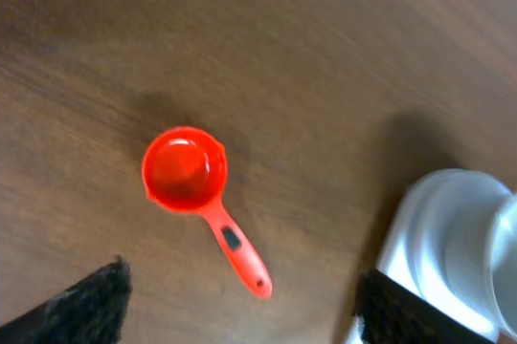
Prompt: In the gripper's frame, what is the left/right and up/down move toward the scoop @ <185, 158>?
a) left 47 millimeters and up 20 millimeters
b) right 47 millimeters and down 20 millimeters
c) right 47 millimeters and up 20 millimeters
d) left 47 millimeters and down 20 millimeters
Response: d)

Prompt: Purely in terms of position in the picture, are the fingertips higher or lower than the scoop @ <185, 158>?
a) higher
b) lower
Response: b)

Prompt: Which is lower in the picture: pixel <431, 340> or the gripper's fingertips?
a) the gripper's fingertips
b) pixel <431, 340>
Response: b)

